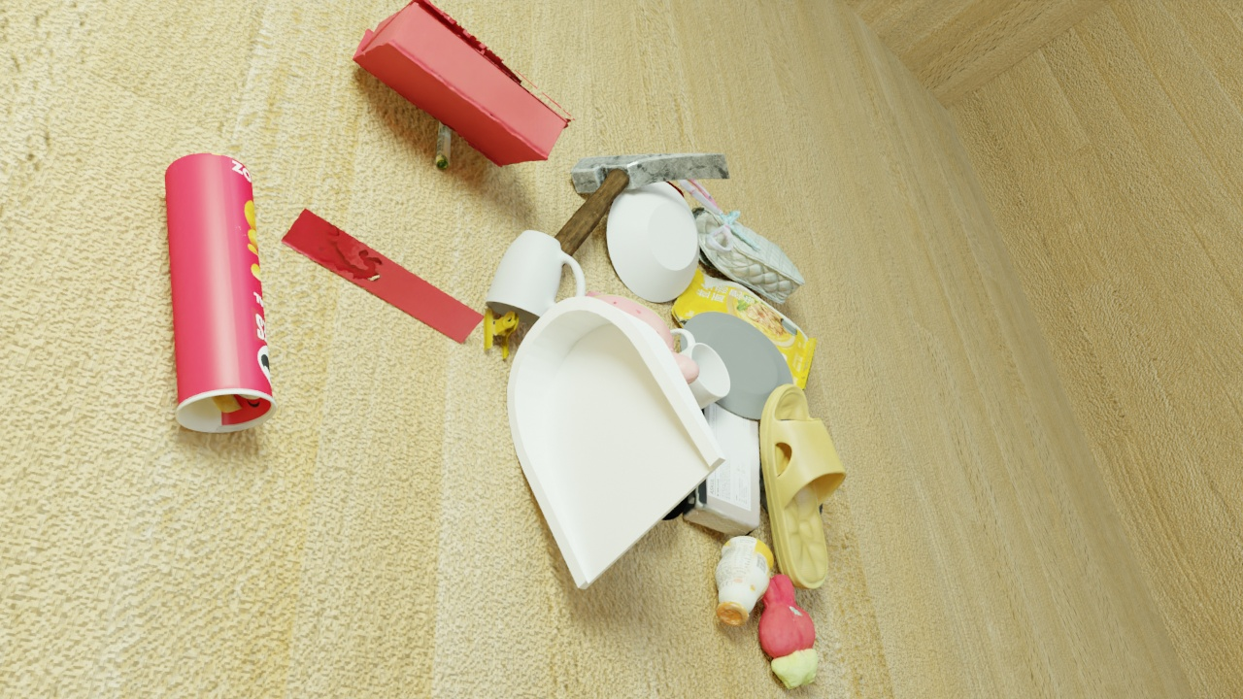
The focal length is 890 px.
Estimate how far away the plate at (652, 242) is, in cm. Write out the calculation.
Opposite edges: (657, 182), (656, 303)
Physical size across the view ≈ 16.6 cm
Apparent size = √((657 − 656)² + (303 − 182)²) = 121 px
Distance from the camera = focal length × physical size / apparent size = 890 × 16.6 / 121 = 122.1 cm
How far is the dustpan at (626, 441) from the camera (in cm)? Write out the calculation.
Opposite edges: (547, 310), (654, 526)
Physical size across the view ≈ 23.3 cm
Apparent size = √((654 − 547)² + (526 − 310)²) = 241 px
Distance from the camera = focal length × physical size / apparent size = 890 × 23.3 / 241 = 86.0 cm
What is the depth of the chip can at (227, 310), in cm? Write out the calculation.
Opposite edges: (211, 153), (225, 433)
Physical size across the view ≈ 22.2 cm
Apparent size = √((225 − 211)² + (433 − 153)²) = 280 px
Distance from the camera = focal length × physical size / apparent size = 890 × 22.2 / 280 = 70.6 cm
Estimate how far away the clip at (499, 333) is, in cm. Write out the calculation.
Opposite edges: (502, 314), (502, 359)
Physical size across the view ≈ 4.8 cm
Apparent size = 359 − 314 = 45 px
Distance from the camera = focal length × physical size / apparent size = 890 × 4.8 / 45 = 94.9 cm
